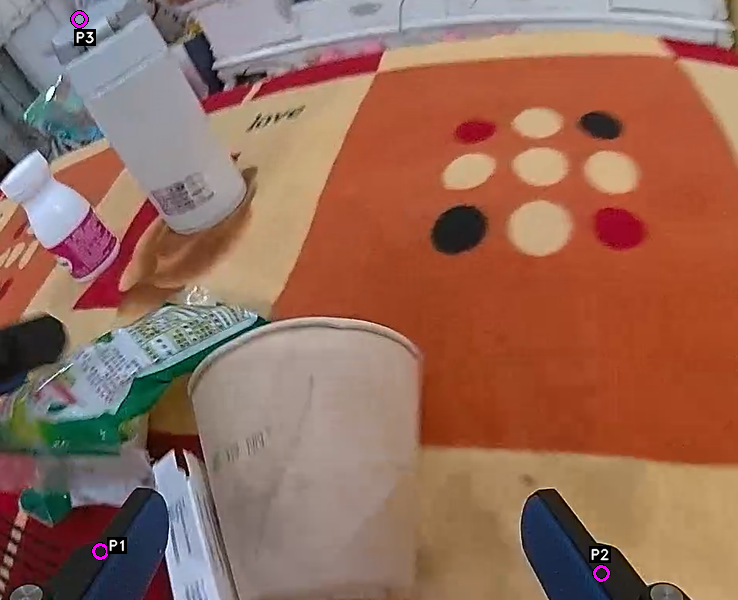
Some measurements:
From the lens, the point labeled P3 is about 21.6 cm away.
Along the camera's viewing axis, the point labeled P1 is 7.5 cm out.
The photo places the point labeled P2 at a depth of 7.3 cm.
